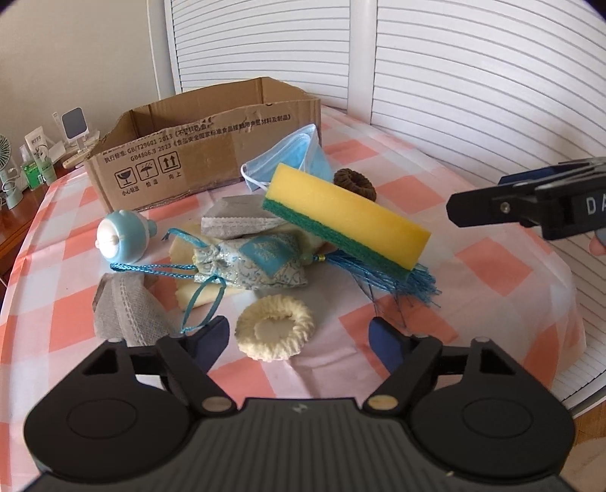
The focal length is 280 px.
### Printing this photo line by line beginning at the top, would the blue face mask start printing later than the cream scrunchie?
no

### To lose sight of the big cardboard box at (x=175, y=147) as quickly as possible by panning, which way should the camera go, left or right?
right

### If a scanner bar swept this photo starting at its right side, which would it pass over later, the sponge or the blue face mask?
the blue face mask

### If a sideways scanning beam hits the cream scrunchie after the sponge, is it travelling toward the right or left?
left

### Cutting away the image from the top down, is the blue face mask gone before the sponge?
yes

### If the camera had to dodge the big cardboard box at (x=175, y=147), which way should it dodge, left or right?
right

